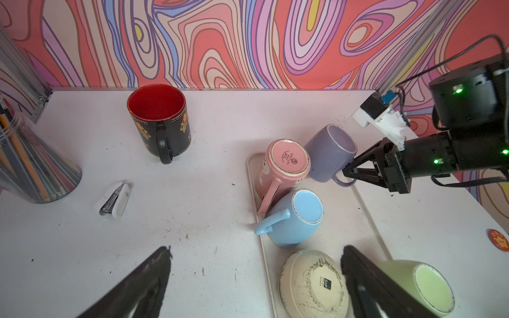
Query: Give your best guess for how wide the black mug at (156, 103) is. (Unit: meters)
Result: ~0.098 meters
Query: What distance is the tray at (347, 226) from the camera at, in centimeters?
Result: ~39.8 centimeters
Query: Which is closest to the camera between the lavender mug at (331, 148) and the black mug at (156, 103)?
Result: the lavender mug
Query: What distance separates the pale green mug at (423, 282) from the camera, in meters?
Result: ~0.260 meters
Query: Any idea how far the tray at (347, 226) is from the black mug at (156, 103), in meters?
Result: ~0.500 meters
